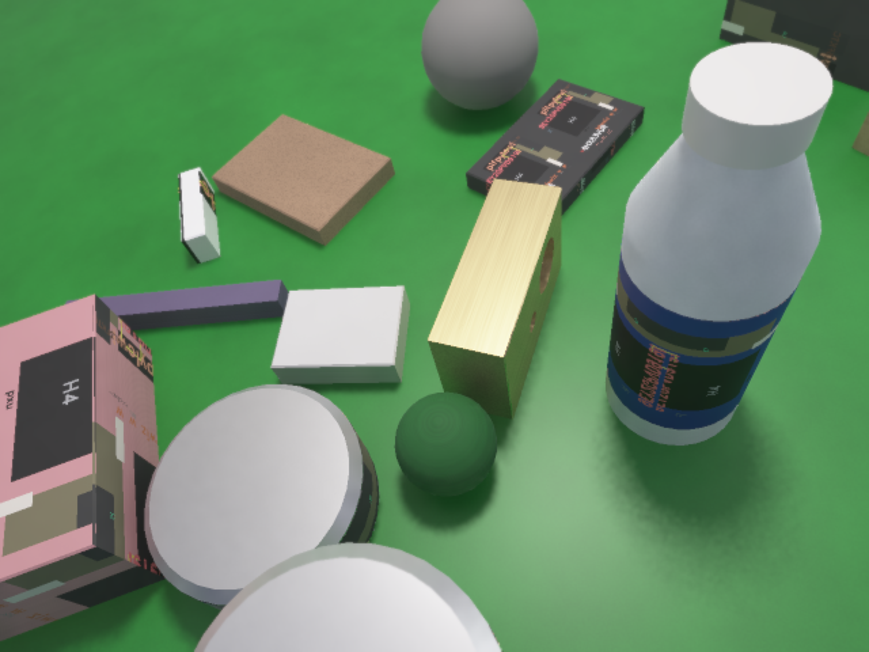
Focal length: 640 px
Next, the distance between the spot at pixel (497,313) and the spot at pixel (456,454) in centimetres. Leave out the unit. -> 5.4
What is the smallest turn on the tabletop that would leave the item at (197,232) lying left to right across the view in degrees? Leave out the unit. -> 75
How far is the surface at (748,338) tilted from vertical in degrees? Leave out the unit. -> 0
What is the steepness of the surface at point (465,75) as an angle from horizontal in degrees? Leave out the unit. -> 80
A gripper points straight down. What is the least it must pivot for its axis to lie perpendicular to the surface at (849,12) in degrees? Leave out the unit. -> 90
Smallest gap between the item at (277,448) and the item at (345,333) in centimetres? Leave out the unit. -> 1.6
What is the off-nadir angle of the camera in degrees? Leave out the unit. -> 35
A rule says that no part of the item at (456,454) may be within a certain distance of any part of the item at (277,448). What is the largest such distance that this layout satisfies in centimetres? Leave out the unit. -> 1.1
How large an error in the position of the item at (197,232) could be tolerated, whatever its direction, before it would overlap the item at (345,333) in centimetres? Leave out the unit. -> 6.5
